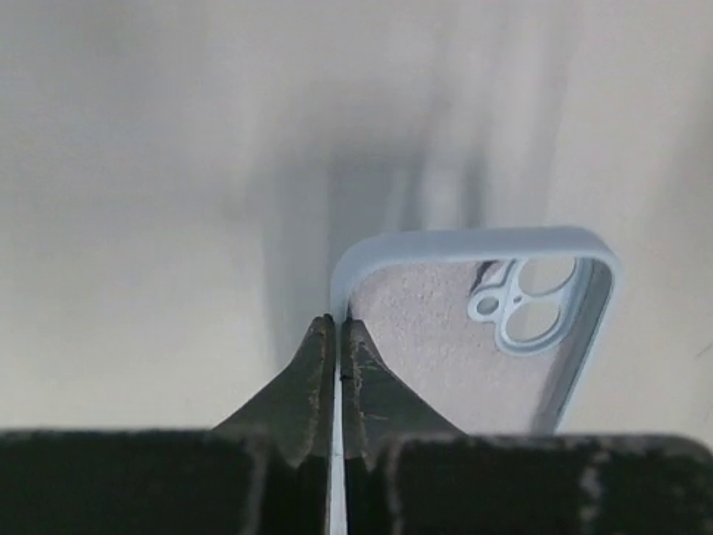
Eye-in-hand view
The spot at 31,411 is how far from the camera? 6.9 inches
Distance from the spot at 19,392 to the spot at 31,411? 0.3 inches
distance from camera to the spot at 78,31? 5.5 inches
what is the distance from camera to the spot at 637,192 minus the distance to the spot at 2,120 2.3 inches
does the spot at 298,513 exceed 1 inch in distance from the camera Yes
